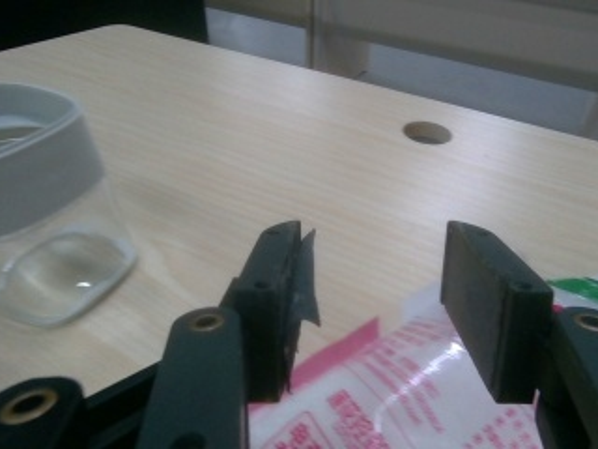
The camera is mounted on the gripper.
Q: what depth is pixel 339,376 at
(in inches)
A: Approx. 6 in.
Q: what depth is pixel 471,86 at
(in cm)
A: Approx. 218 cm.
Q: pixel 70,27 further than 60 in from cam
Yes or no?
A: No.
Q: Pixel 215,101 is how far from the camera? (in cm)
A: Approx. 45 cm.
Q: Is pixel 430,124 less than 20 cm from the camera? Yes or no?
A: No.
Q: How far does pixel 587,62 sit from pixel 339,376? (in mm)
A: Approx. 1592 mm.
